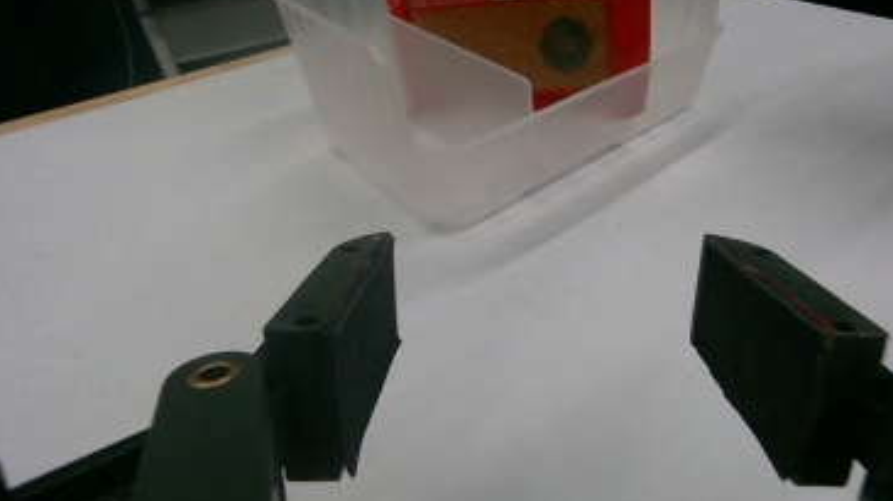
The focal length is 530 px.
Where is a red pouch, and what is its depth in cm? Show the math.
Position in the image: (541, 8)
Endpoints: (422, 29), (649, 29)
Size in pixels = 649 - 422 = 227 px
True size: about 12.5 cm
Distance = focal length * true size / size in pixels = 530 * 12.5 / 227 = 29.2 cm
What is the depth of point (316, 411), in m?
0.070
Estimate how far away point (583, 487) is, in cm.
16.5
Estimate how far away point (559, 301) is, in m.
0.224
